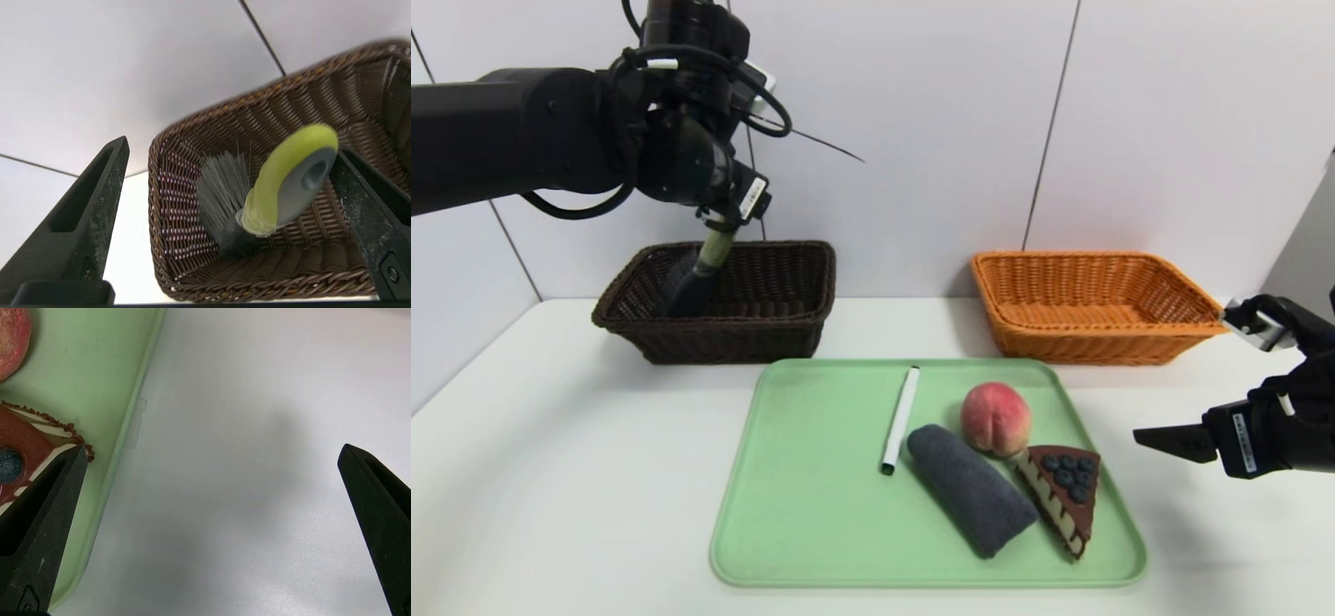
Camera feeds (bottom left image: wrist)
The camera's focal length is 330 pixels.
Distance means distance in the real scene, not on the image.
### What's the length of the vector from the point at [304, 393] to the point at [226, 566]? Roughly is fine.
11 centimeters

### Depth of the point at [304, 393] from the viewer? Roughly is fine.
20 centimeters

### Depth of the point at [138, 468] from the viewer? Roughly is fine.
19 centimeters

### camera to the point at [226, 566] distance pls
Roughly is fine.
19 centimeters

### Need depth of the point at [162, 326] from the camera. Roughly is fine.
20 centimeters

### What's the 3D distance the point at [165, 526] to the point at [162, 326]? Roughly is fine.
12 centimeters

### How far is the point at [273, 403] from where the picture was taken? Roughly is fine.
20 centimeters

